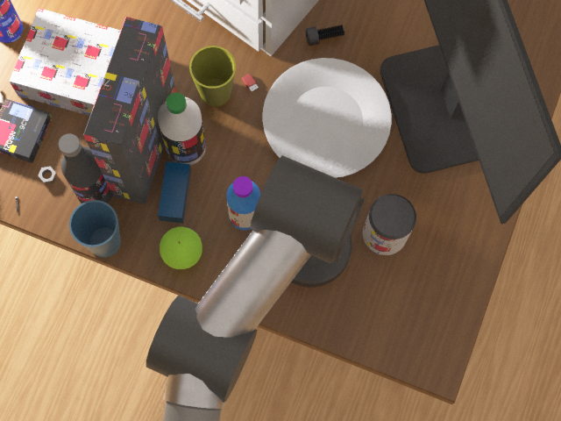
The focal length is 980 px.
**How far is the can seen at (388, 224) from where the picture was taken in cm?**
151 centimeters

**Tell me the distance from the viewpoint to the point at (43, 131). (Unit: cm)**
165 centimeters

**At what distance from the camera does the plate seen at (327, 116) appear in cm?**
168 centimeters

